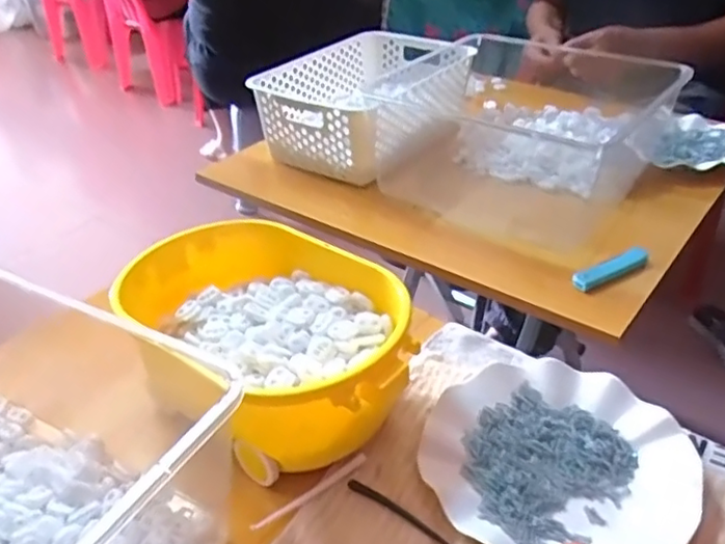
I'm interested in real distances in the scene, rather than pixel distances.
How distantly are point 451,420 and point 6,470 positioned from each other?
0.321m

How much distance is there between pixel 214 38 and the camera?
1542 mm

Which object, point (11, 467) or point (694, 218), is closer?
point (11, 467)

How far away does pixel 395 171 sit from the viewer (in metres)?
0.817

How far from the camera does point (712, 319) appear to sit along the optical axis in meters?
1.405

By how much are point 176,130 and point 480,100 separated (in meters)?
1.560

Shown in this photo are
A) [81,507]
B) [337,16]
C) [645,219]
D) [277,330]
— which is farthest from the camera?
[337,16]

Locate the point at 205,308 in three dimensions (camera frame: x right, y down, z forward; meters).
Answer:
(-0.132, 0.031, 0.544)

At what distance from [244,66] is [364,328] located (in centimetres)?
124.0

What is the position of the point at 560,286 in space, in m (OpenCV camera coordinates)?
(0.200, 0.014, 0.655)

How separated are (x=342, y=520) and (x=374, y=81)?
2.541 ft

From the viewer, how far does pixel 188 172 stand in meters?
2.096

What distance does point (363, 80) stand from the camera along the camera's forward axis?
104.0 centimetres

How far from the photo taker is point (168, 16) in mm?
2279

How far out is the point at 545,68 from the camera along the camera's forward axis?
3.953 feet

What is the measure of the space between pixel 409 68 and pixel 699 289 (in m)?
0.851

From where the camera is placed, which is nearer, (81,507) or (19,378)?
(81,507)

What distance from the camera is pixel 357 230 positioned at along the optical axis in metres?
0.768

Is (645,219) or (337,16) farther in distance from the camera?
(337,16)

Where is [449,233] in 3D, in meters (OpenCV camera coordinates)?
(0.097, -0.043, 0.722)

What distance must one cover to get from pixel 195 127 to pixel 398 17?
102.3 centimetres

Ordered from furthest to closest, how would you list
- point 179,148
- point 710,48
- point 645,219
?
point 179,148 → point 710,48 → point 645,219

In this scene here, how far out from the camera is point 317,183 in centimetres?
86.6
